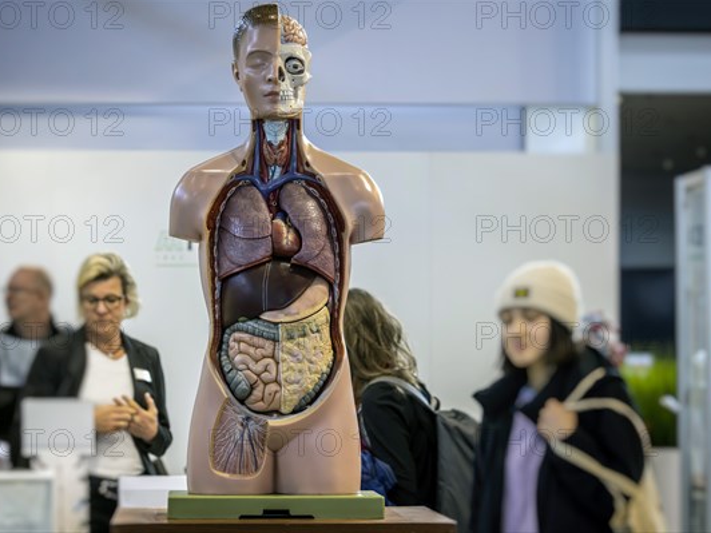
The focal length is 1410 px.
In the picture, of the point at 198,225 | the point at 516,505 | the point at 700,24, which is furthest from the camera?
the point at 700,24

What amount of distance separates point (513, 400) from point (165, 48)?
3.57 ft

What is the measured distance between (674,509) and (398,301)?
956 millimetres

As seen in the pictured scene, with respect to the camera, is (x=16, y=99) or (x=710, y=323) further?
(x=710, y=323)

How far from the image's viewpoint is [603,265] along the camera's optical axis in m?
3.21

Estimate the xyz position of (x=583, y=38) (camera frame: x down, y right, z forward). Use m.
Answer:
(-0.51, 0.51, 3.14)

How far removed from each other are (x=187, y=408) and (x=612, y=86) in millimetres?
1201

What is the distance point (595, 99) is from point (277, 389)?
4.14ft

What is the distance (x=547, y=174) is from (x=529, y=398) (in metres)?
0.60

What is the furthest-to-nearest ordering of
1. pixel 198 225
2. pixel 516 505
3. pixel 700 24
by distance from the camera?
pixel 700 24, pixel 516 505, pixel 198 225

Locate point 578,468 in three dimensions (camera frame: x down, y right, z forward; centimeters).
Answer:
(39, 43, 270)

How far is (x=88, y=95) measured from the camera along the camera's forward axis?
312cm

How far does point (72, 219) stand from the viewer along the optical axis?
315 centimetres

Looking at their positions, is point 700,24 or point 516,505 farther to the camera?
point 700,24

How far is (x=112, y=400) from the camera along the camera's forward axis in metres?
3.10

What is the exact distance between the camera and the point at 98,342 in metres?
3.11

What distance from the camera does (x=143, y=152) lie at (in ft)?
10.3

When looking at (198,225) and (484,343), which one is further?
(484,343)

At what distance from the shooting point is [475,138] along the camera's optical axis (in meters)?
3.21

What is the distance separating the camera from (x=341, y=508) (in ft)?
7.38

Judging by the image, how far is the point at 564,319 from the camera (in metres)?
2.86

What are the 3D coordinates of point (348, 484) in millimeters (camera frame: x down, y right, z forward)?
(355, -12, 2293)

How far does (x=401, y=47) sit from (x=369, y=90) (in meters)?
0.12
